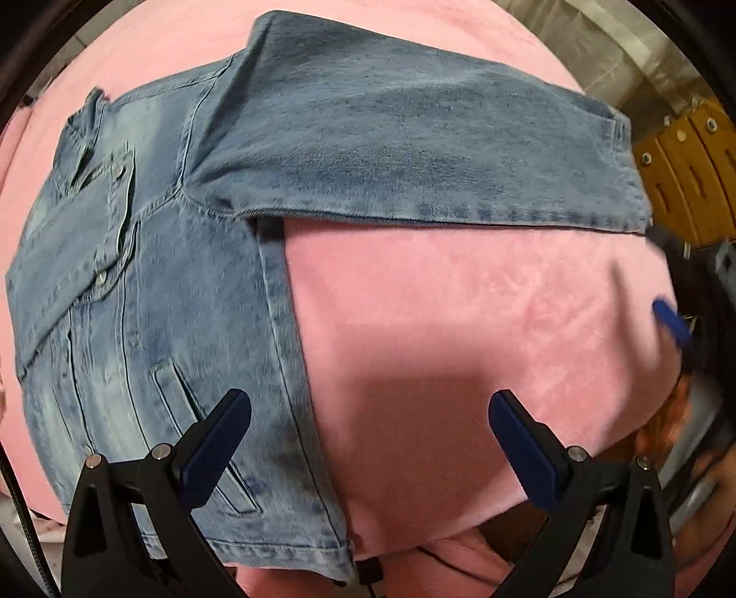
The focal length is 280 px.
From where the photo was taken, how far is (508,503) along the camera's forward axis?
20.9cm

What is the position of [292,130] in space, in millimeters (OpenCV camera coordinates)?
(-70, -172, 219)

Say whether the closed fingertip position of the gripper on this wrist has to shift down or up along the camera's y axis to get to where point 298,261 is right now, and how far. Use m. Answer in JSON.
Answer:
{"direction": "up", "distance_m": 0.077}

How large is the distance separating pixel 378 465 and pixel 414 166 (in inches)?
9.74

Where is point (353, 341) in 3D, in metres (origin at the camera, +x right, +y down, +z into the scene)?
(-0.011, 0.020, 0.215)

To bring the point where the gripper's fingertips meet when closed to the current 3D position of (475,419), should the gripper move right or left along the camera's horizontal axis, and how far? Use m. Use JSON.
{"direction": "right", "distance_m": 0.090}

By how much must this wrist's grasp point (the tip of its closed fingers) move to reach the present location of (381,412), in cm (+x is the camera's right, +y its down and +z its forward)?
(1.1, 4.1, 8.2)

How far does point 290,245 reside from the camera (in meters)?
0.218

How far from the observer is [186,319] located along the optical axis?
216 mm

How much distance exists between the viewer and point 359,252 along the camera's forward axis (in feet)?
0.715

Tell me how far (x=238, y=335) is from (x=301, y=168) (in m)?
0.152

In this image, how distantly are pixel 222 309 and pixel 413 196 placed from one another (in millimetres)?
182

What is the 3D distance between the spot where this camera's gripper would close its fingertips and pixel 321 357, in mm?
91

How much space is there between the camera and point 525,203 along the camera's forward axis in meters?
0.214

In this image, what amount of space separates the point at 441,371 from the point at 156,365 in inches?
10.22

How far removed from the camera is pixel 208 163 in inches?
8.76

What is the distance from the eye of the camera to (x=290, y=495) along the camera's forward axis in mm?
208

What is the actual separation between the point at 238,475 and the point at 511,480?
25.2cm

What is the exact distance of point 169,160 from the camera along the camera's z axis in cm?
22.3

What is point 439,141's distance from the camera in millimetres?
213

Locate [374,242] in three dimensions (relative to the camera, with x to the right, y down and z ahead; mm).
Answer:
(5, -57, 218)
